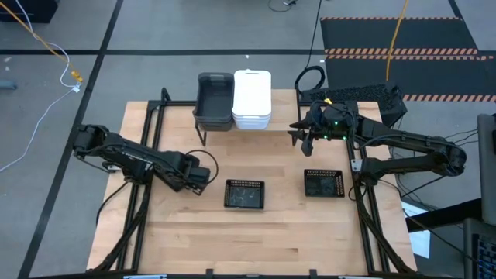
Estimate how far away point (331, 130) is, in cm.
76.2
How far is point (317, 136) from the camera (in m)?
0.793
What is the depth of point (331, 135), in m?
0.766
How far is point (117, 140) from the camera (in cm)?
67.6
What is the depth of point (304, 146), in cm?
76.1
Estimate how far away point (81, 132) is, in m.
0.681
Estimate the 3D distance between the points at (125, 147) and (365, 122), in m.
0.686
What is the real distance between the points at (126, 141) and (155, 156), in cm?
8.8
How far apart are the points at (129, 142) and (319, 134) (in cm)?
56.8
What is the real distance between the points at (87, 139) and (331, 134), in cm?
70.5
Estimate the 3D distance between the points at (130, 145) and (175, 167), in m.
0.141
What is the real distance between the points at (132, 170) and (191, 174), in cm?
24.2
